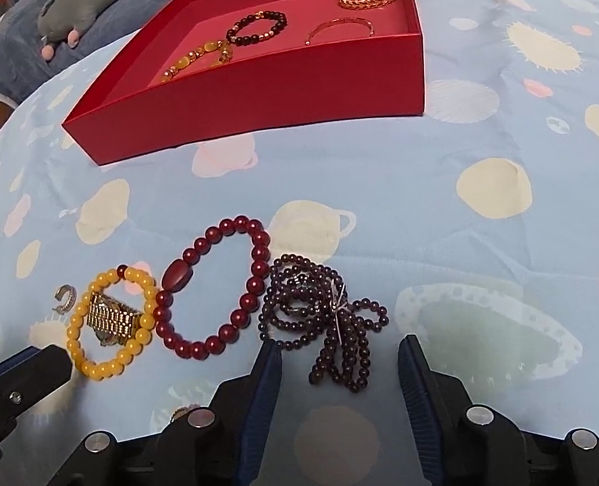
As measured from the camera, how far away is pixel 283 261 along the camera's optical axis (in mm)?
152

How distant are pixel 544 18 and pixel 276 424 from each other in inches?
14.11

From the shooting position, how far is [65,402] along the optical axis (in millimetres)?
150

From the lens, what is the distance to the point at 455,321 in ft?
0.39

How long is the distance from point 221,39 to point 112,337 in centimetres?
29.2

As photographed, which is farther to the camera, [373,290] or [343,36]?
[343,36]

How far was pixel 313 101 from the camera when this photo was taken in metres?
0.18

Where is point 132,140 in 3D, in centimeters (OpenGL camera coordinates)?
(-11.7, 7.1, -22.2)

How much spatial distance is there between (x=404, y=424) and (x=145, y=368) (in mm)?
114

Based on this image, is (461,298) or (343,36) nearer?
(461,298)

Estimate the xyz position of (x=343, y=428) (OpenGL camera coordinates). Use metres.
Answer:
(0.014, -0.064, -0.112)

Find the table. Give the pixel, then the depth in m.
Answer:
[543,220], 0.128 m

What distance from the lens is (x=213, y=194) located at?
19.0 cm

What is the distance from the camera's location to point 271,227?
0.17 m

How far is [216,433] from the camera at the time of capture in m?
0.07

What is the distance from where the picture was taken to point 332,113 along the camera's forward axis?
18.8cm

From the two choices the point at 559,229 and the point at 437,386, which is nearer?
the point at 437,386

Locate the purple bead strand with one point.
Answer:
[325, 324]

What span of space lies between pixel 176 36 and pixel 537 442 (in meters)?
0.43
